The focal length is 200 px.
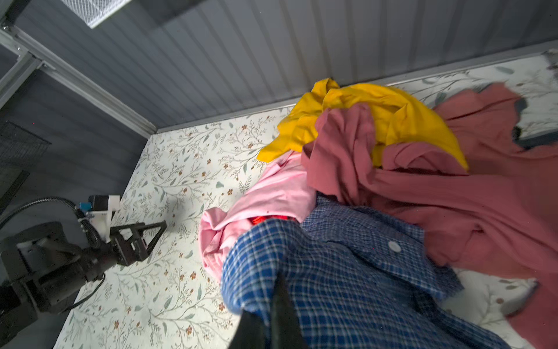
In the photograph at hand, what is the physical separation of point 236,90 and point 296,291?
1.910ft

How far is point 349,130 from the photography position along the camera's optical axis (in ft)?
1.079

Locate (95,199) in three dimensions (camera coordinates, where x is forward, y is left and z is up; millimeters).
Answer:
(397, 352, -56)

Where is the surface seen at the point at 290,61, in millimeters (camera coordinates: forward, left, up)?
(475, -50, 247)

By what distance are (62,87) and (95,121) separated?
12.1 cm

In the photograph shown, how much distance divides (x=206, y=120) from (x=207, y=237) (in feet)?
1.454

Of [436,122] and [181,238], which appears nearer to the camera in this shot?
[436,122]

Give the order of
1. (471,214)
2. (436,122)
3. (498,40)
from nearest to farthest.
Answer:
(471,214), (436,122), (498,40)

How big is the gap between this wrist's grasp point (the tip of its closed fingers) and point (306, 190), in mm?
246

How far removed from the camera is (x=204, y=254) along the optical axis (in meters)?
0.371

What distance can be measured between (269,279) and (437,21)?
50.5cm

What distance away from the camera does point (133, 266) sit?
555mm

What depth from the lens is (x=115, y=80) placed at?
0.646 m

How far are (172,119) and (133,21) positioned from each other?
368 millimetres

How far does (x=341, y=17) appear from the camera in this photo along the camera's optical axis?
376 mm

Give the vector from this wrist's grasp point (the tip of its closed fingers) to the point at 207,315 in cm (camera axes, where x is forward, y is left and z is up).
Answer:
(30.8, 12.6, -23.0)

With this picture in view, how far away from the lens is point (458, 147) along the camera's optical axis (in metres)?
0.278

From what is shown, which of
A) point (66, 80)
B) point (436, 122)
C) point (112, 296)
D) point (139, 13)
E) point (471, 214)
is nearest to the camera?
point (471, 214)

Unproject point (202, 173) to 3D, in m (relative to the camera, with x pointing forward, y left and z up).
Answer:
(0.591, 0.202, -0.009)

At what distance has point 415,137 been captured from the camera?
29.4cm

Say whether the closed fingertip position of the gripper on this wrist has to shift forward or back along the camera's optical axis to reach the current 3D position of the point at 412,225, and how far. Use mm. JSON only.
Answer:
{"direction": "forward", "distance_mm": 143}

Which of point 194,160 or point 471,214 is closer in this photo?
point 471,214

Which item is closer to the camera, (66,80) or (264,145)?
(264,145)

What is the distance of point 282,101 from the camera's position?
0.569 metres

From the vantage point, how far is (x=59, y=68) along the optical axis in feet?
1.996

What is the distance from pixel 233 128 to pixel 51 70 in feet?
1.907

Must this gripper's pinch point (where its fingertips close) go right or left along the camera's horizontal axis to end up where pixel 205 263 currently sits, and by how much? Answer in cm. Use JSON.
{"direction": "left", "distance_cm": 12.1}
